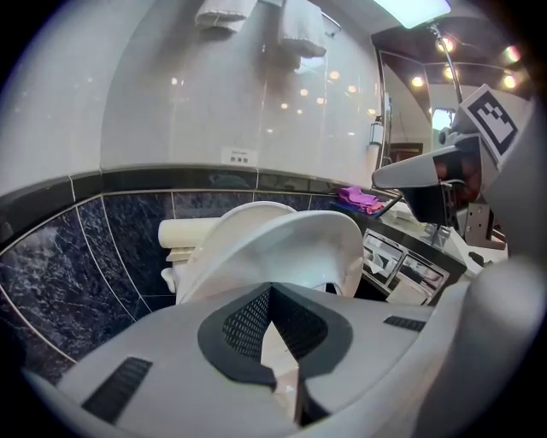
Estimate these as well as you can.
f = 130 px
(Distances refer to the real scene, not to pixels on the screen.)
| Euclidean distance point (x=232, y=232) to point (x=330, y=192) | 18.4 in |
| the lid near (x=232, y=223) observed depth | 7.7 in |
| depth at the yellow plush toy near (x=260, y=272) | Can't see any yellow plush toy |
